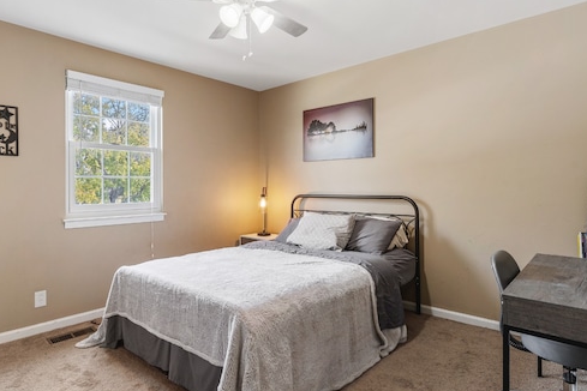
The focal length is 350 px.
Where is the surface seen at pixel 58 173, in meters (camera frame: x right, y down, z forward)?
(-2.07, -0.20, 2.98)

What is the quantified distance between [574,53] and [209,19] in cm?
276

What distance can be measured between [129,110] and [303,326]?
2804mm

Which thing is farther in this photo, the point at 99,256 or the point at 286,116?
the point at 286,116

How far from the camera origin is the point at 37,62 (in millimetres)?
2838

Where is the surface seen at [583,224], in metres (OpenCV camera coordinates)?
(2.13, 0.22, 2.71)

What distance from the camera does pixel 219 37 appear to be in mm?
2488

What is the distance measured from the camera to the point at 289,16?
8.99 feet

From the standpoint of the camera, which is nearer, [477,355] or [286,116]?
[477,355]

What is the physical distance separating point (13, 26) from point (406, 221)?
12.5 ft

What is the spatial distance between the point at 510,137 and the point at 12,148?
4.05m

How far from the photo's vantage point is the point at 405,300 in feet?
11.9

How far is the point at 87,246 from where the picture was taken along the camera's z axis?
3163 mm

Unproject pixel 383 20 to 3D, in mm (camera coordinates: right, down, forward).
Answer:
(709, -1392, 2837)

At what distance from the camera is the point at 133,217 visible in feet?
11.4

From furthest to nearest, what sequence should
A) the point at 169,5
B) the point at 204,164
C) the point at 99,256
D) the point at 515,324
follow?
1. the point at 204,164
2. the point at 99,256
3. the point at 169,5
4. the point at 515,324

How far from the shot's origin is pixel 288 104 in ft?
14.7

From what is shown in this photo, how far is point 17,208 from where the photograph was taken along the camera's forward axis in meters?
2.75

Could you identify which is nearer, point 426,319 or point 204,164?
point 426,319

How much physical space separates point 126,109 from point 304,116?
200cm

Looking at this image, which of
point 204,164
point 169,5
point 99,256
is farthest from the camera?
point 204,164

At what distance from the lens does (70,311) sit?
3.06 m

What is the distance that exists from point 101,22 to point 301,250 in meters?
2.53
